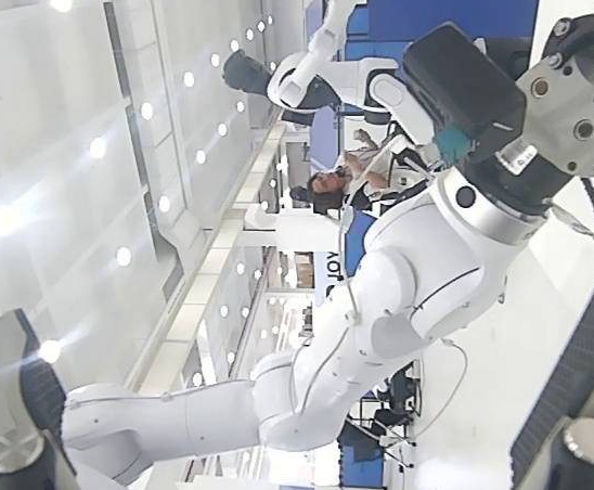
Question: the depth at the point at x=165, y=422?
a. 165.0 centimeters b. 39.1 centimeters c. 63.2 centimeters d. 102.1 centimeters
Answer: c

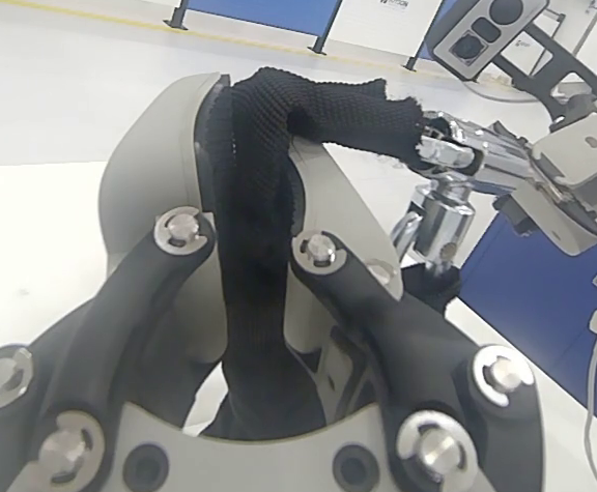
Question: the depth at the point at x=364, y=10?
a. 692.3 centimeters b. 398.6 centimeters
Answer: b

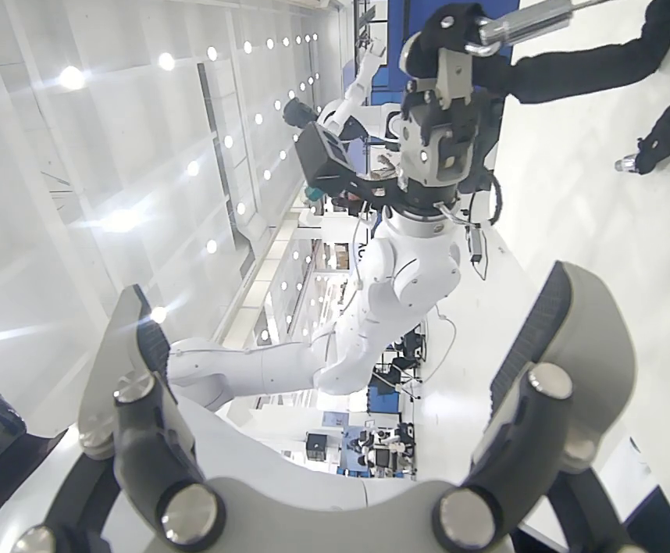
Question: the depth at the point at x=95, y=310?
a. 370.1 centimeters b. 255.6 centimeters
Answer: a

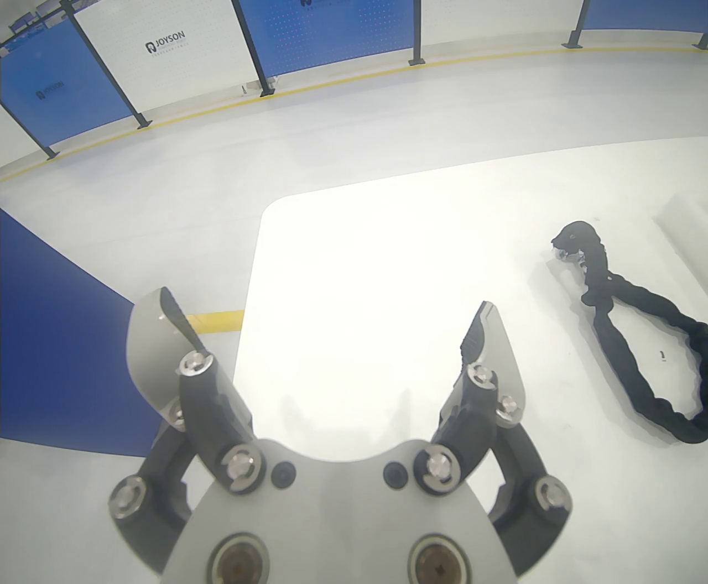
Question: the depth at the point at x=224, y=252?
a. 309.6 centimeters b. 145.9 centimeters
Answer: b

